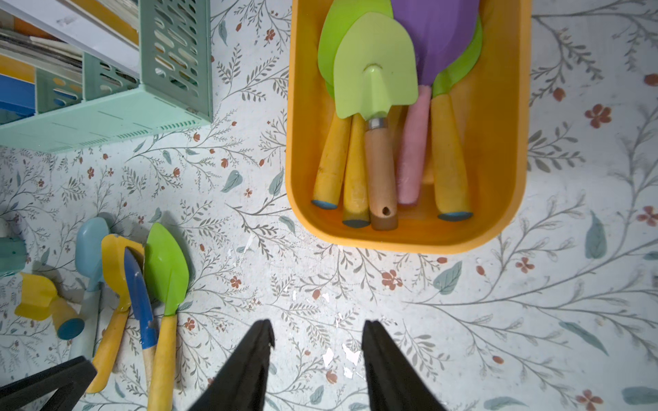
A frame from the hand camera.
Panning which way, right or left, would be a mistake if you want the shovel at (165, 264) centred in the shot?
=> right
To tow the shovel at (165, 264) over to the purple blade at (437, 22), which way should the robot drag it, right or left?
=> right
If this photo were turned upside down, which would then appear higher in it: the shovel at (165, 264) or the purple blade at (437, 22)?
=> the shovel
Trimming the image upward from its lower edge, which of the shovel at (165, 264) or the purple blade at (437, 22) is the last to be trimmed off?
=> the purple blade
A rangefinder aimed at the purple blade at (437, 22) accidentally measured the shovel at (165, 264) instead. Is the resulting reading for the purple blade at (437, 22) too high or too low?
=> too high
